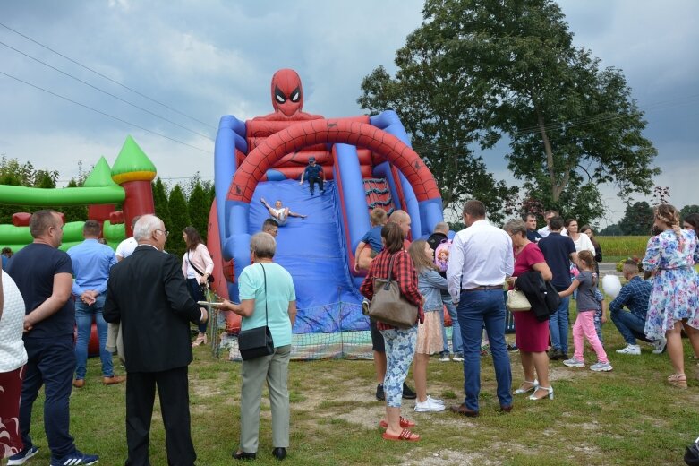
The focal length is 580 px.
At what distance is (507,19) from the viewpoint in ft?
81.4

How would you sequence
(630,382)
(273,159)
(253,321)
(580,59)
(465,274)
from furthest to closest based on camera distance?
(580,59)
(273,159)
(630,382)
(465,274)
(253,321)

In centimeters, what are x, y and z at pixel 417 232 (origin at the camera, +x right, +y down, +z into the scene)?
(112, -1, 948)

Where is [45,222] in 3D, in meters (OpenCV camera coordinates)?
(-1.98, -0.07, 3.75)

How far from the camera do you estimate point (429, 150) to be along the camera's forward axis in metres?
29.6

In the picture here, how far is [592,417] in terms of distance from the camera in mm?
4379

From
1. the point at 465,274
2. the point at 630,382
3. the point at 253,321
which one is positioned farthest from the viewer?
the point at 630,382

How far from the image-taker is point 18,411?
2.87 m

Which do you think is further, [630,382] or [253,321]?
[630,382]

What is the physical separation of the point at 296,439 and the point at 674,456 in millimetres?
2437

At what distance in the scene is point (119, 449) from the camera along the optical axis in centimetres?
398

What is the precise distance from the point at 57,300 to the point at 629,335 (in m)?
6.02

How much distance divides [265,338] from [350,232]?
18.1 feet

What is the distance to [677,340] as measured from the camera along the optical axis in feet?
17.2

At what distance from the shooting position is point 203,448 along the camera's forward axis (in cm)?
394

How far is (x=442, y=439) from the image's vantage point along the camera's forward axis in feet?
13.0

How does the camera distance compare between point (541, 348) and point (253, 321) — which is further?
point (541, 348)

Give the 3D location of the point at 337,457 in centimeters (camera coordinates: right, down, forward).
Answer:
(-7, 144, 369)

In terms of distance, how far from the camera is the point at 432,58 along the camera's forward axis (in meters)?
28.2

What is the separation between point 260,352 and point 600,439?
7.70 ft

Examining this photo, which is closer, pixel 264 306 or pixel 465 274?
pixel 264 306

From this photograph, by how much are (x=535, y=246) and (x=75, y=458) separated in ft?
12.4

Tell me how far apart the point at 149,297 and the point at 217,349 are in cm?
381
